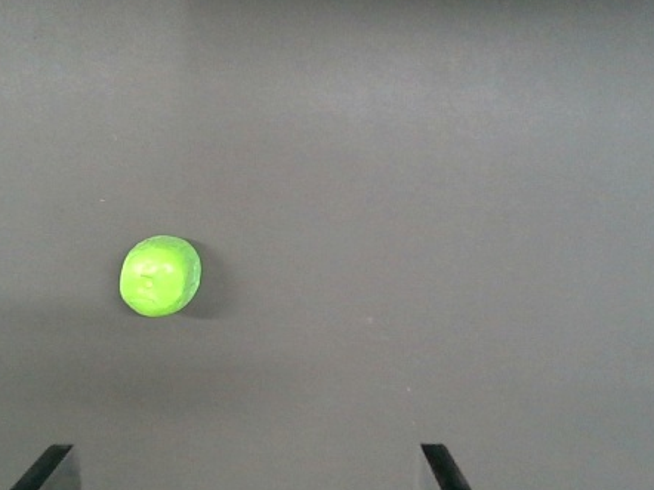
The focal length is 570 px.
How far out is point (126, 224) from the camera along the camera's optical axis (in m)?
0.55

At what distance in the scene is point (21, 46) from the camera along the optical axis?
521 mm

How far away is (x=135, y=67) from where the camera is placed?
531 mm

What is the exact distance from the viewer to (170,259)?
19.72 inches

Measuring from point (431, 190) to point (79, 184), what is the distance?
345mm

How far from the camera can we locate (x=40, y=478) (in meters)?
0.12

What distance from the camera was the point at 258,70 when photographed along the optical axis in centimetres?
54.1

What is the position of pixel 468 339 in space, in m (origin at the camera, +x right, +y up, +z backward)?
(0.143, -0.097, -0.598)

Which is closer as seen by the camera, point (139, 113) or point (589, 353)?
point (139, 113)

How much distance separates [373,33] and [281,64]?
3.53 inches

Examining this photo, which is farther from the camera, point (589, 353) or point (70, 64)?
point (589, 353)

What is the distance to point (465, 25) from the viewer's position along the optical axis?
54.9 centimetres

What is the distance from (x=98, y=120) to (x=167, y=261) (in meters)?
0.16

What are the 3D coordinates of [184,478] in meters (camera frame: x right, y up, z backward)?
(-0.155, -0.254, -0.601)

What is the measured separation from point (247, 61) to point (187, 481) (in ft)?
1.45

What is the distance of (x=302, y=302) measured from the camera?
0.58 m

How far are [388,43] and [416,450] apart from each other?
415 millimetres

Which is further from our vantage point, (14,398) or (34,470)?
(14,398)

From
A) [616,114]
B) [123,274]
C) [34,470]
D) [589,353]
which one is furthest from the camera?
[589,353]

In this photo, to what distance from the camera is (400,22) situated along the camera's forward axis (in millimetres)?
544

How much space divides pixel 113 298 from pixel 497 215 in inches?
15.48

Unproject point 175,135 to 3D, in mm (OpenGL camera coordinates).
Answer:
(-146, 106, -544)

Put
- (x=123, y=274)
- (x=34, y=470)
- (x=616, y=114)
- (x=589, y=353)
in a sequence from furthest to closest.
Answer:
(x=589, y=353)
(x=616, y=114)
(x=123, y=274)
(x=34, y=470)
